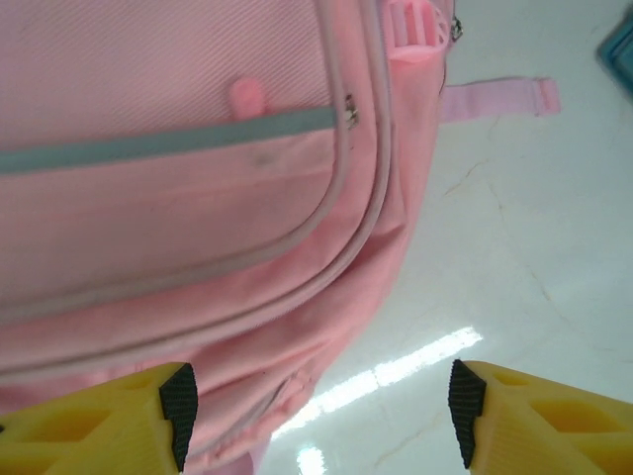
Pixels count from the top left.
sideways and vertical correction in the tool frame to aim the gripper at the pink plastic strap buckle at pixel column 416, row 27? right 0.047 m, then up 0.079 m
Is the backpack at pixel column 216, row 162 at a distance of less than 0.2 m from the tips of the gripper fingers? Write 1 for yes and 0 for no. 1
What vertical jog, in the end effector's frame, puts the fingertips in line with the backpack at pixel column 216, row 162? up 0.029 m
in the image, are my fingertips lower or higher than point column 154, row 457 higher
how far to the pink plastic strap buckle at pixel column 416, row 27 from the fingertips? roughly 0.180 m
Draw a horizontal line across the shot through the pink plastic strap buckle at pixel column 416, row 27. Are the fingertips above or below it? below
